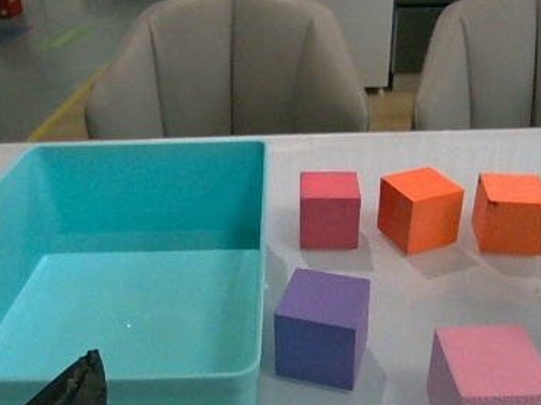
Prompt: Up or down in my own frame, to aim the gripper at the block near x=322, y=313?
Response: down

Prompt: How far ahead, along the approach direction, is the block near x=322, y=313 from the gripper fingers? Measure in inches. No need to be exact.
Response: ~9 in

